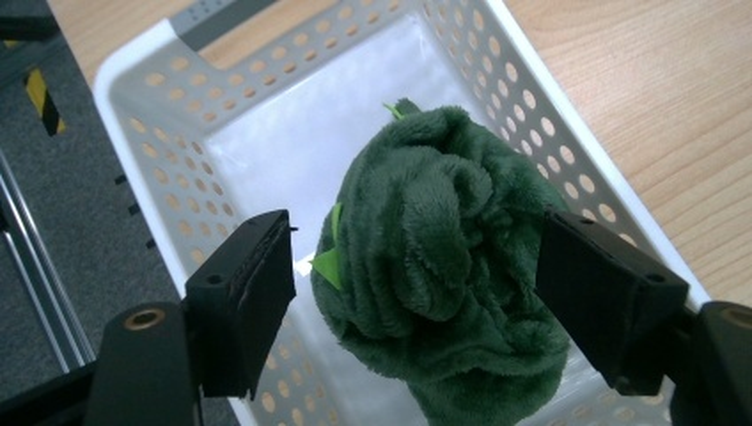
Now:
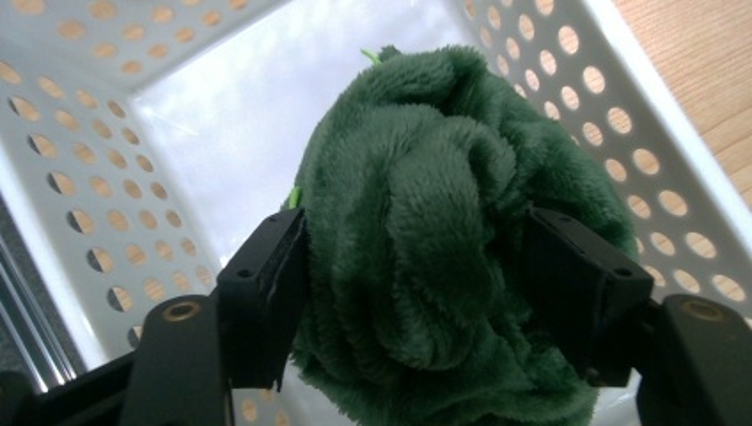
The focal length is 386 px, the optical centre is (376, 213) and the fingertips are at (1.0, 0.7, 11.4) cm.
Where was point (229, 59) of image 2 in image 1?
[281, 109]
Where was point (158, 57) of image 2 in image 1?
[228, 109]
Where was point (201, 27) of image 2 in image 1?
[260, 86]
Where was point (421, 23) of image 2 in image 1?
[428, 81]
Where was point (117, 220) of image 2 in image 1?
[205, 229]
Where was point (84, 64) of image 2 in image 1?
[181, 117]
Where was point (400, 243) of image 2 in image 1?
[410, 231]
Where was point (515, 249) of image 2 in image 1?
[497, 248]
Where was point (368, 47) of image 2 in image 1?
[388, 101]
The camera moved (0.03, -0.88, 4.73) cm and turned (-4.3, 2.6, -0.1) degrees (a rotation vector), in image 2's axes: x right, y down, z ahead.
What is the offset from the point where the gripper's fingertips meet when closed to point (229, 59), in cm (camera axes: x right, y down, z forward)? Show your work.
In image 1: (281, 109)
Lens distortion: small
With the camera's turn undone = (281, 109) rotated by (4.3, -2.6, 0.1) degrees = (260, 76)
Shift in x = 260 − 229 = 31 px
Pixels from centre = 260 − 376 = -116 px
Depth = (focal length × move right − pixels from centre × move ahead) / shift = (386 × 0.03 − (-116) × 4.73) / 31 = (11.58 − (-548.68)) / 31 = 560.26 / 31 = 18.1 cm
Right of the camera = (x − centre x) × depth / focal length = (229 − 376) × 18.1 / 386 = -6.9 cm
Down from the camera = (y − centre y) × depth / focal length = (59 − 213) × 18.1 / 386 = -7.2 cm
From the fingertips = (right, down, depth) − fingertips = (-6.9, -7.2, 18.1) − (1.0, 0.7, 11.4) = (-7.9, -7.9, 6.7) cm
Is that point where the fingertips would close? no
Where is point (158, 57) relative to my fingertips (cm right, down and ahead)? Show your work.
In image 1: (228, 109)
Lens distortion: small
With the camera's turn undone = (228, 109) rotated by (4.3, -2.6, 0.1) degrees = (204, 75)
Shift in x = 204 − 158 = 46 px
Pixels from centre = 204 − 376 = -172 px
Depth = (focal length × move right − pixels from centre × move ahead) / shift = (386 × 0.03 − (-172) × 4.73) / 46 = (11.58 − (-813.56)) / 46 = 825.14 / 46 = 17.9 cm
Right of the camera = (x − centre x) × depth / focal length = (158 − 376) × 17.9 / 386 = -10.1 cm
Down from the camera = (y − centre y) × depth / focal length = (57 − 213) × 17.9 / 386 = -7.2 cm
From the fingertips = (right, down, depth) − fingertips = (-10.1, -7.2, 17.9) − (1.0, 0.7, 11.4) = (-11.1, -7.9, 6.5) cm
Is that point where the fingertips would close? no
